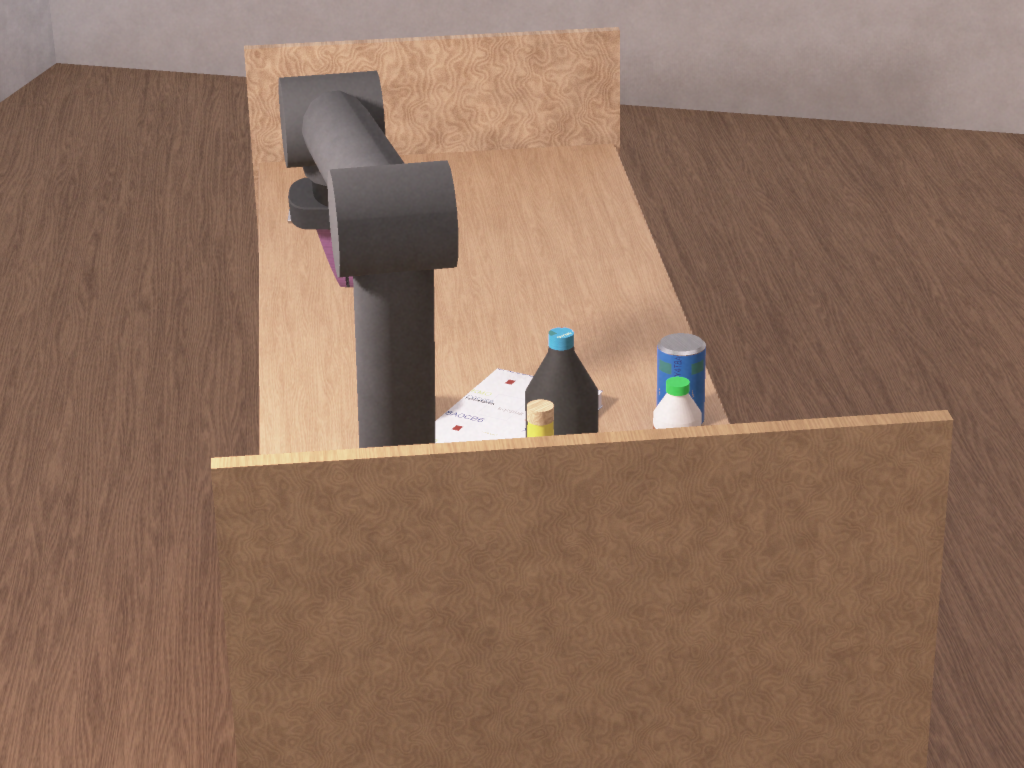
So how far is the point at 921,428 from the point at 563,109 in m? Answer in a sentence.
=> In the real scene, the point at 921,428 and the point at 563,109 are separated by 2.11 m, point to point.
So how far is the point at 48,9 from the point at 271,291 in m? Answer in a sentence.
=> In the real scene, the point at 48,9 and the point at 271,291 are separated by 3.37 m, point to point.
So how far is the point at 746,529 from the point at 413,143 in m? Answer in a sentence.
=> In the real scene, the point at 746,529 and the point at 413,143 are separated by 2.11 m, point to point.
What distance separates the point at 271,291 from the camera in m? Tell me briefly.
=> The scene depth at the point at 271,291 is 3.51 m.
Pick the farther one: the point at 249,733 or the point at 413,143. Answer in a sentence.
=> Of the point at 249,733 and the point at 413,143, the one with the larger depth is the point at 413,143.
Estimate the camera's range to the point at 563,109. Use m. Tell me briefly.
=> The point at 563,109 is at a depth of 4.04 m.
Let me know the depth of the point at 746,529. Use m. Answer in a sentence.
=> The z-distance from the camera to the point at 746,529 is 2.05 m.
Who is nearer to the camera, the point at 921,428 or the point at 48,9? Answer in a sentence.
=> Comparing the point at 921,428 and the point at 48,9, the smaller distance from the camera belongs to the point at 921,428.
